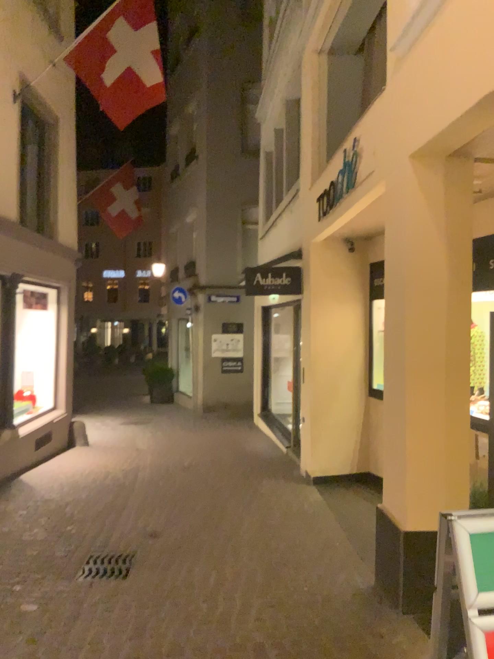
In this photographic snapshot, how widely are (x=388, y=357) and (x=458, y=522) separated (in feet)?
7.23

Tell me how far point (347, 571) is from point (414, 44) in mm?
3414

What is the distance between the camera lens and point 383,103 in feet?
12.3

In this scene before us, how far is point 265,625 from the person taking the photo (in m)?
3.09

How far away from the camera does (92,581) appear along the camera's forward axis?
3.81m

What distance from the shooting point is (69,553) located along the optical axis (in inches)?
172

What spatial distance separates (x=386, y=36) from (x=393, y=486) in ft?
9.67

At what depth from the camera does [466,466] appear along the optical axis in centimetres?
333

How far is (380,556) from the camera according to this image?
11.8 feet

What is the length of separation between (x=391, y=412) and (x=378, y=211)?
4.96 feet

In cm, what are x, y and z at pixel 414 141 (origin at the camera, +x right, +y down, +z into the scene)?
(92, -99, 303)

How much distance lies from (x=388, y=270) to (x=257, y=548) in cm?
246

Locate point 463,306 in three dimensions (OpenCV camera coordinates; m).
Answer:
(1.28, -0.09, 3.26)

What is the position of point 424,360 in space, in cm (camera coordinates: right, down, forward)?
(106, 23, 329)

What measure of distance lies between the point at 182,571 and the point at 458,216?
3019 millimetres

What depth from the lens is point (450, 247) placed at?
3.26 meters

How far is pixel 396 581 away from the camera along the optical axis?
341 cm

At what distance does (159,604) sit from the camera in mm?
3418
